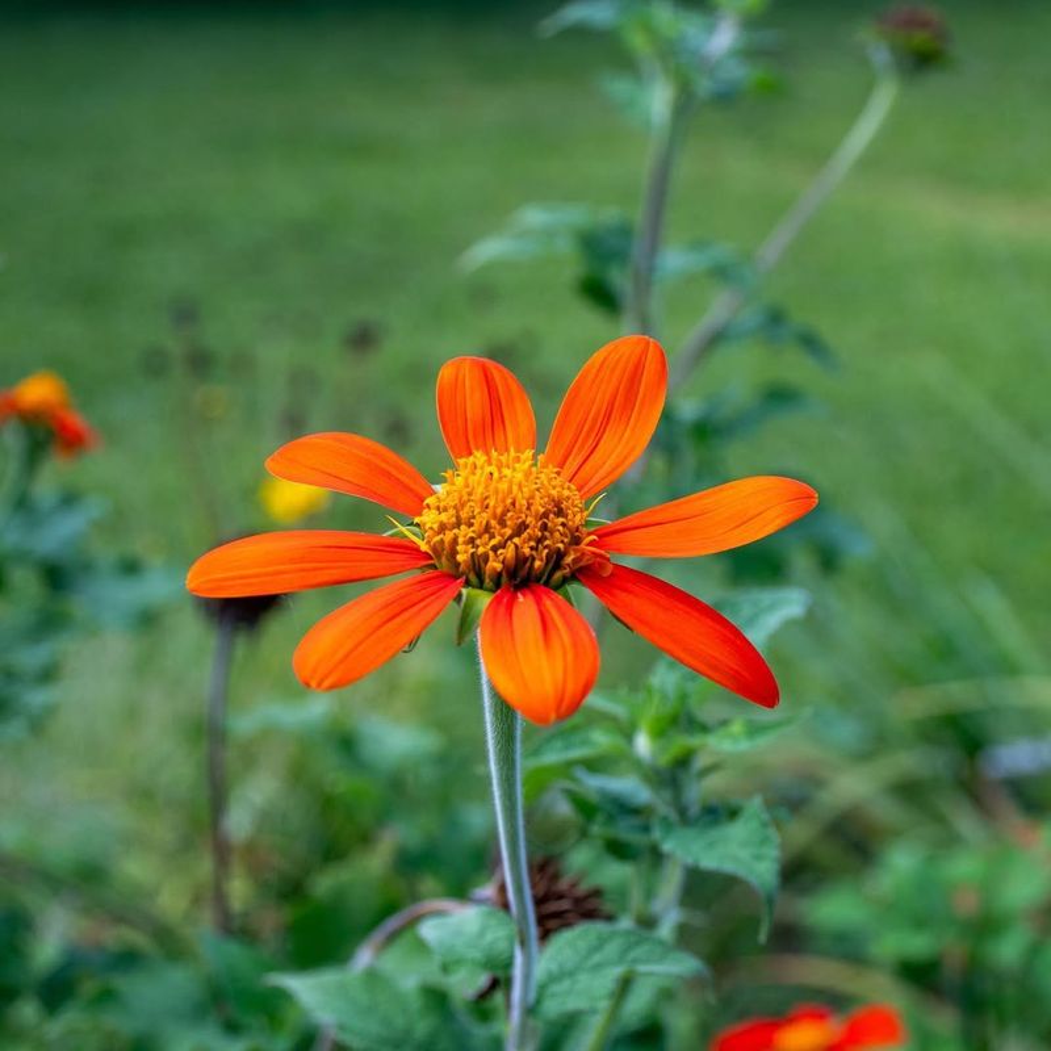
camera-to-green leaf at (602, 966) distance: 277 millimetres
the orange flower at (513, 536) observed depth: 268 millimetres
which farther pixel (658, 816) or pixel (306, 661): pixel (658, 816)
